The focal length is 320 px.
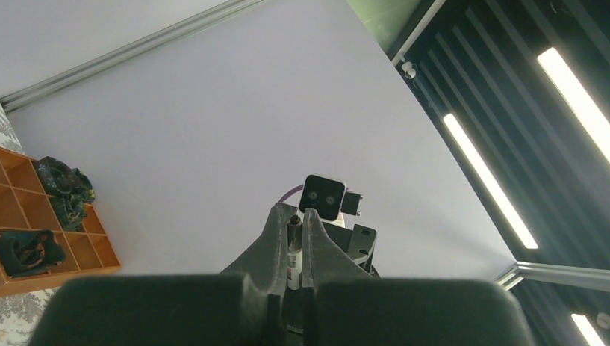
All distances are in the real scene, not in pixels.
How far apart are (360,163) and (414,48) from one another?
192.1 cm

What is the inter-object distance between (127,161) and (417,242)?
790mm

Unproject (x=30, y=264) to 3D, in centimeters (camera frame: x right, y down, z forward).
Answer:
(-40.6, 13.5, 46.7)

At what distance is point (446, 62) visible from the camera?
2.233m

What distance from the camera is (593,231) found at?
1.882 m

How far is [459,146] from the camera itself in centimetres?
254.9

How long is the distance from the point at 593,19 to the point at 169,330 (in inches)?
78.22

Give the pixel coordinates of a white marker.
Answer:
[295,255]

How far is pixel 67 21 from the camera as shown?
27.39 inches

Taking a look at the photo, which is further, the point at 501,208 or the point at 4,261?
the point at 501,208

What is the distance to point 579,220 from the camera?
6.344 ft

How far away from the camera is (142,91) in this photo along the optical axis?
0.855 m

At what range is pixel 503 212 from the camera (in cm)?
245.7

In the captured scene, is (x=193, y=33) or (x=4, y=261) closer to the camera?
(x=4, y=261)

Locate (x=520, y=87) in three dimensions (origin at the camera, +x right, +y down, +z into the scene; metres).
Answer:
(1.230, -0.487, 1.830)

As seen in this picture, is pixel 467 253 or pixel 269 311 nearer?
pixel 269 311

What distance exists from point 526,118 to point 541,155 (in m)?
0.253

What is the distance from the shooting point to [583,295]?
7.447 feet
